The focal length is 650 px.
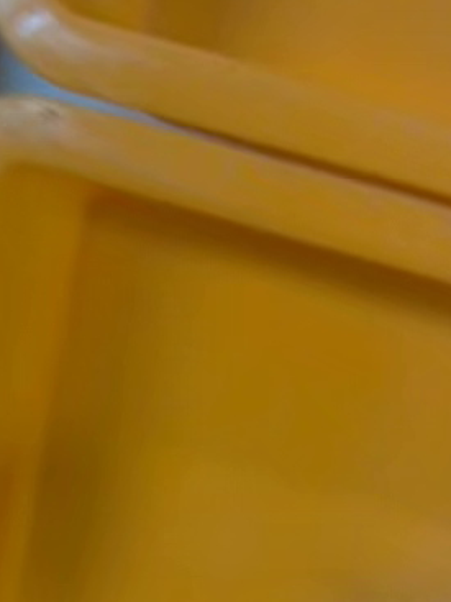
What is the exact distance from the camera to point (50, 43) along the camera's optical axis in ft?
0.478

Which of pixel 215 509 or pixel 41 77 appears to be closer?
pixel 41 77

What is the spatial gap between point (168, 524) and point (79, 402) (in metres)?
0.055

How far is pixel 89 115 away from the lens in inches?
5.82

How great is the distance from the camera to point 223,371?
0.220 meters

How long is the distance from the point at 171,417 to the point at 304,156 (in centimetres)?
11.2

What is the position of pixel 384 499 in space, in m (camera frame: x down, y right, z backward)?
(0.070, 0.056, -0.220)

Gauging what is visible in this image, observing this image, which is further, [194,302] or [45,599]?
[45,599]

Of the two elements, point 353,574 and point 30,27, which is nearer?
point 30,27

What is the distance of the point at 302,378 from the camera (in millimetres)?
217

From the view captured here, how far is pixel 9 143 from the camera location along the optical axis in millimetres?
150

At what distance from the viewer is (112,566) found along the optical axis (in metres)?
0.234

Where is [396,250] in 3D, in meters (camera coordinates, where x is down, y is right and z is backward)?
(-0.011, 0.038, -0.147)

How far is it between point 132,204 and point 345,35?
8.2 cm

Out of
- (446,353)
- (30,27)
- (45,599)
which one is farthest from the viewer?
(45,599)

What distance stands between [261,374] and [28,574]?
0.120 meters

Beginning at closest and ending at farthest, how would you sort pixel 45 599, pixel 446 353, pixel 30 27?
pixel 30 27 < pixel 446 353 < pixel 45 599

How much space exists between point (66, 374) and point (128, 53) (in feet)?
0.382

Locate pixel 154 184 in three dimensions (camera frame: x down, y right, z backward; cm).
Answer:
(-2.5, -1.6, -14.9)

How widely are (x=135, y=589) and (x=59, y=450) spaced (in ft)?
0.201

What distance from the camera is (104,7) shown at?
17.7 cm

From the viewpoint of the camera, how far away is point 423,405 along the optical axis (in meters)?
0.214

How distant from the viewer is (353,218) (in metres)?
0.146
